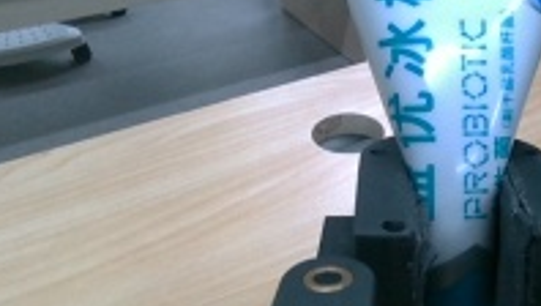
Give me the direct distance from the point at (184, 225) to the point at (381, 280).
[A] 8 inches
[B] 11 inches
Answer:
[B] 11 inches
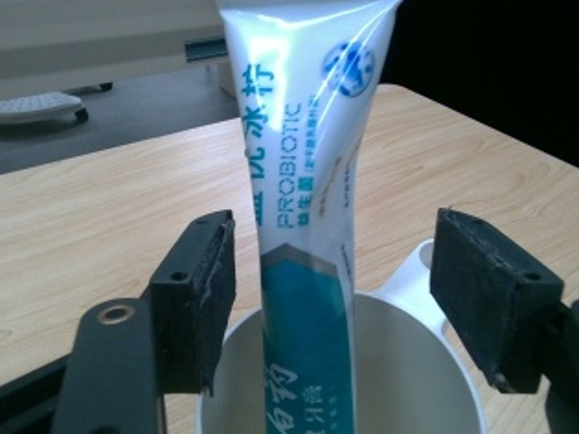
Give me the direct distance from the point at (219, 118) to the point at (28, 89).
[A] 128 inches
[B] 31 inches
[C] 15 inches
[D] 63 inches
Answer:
[B] 31 inches
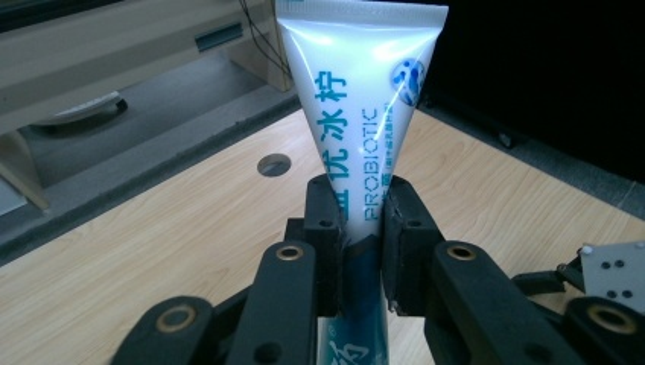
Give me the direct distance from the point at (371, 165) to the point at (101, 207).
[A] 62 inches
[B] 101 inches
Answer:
[A] 62 inches
